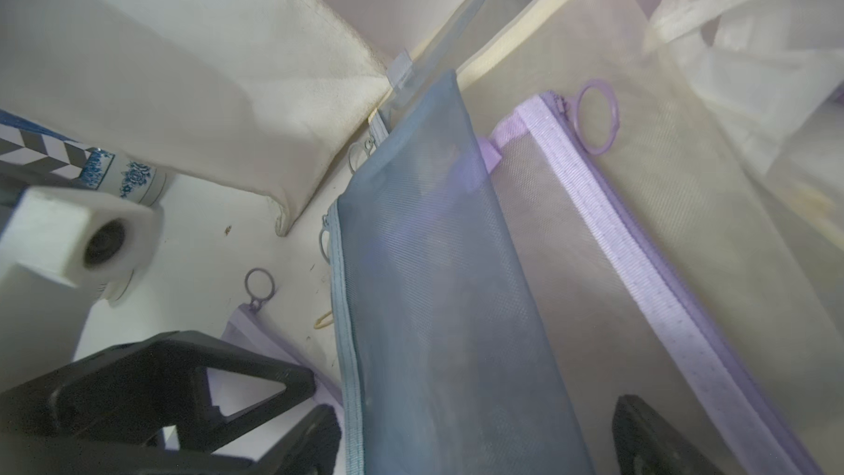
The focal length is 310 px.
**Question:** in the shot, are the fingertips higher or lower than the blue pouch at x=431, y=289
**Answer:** The fingertips are lower in the shot.

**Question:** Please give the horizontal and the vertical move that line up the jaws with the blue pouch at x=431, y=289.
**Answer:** You'd go 0.5 in to the left and 0.1 in up.

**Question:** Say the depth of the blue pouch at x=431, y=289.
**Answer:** I'd say 5.8 in.

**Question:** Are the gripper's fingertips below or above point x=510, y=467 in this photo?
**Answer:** In the photo, the gripper's fingertips are above point x=510, y=467.

